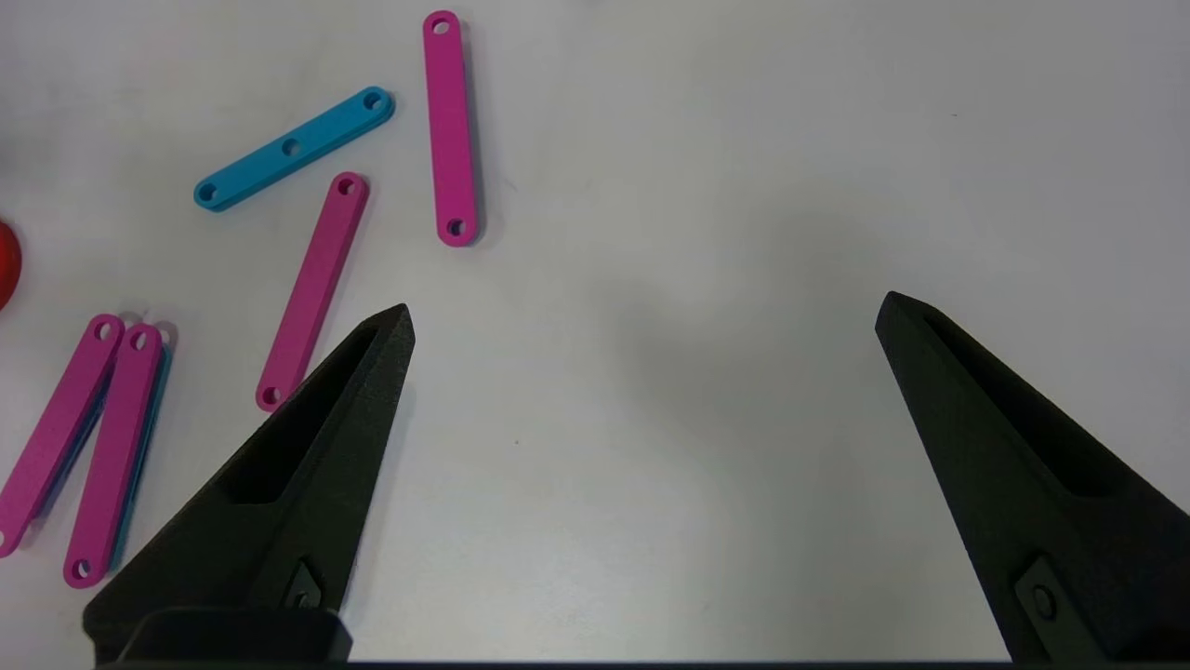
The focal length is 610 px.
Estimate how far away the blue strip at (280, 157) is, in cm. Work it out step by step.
Actual size ≈ 12.0 cm
Edges: (198, 204), (391, 96)
Size in the image = √((391 - 198)² + (204 - 96)²) = 221 px
Distance = focal length × actual size / size in the image = 610 × 12.0 / 221 = 33.1 cm
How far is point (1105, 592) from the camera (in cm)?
6.7
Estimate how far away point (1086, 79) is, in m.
0.289
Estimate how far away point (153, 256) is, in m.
0.327
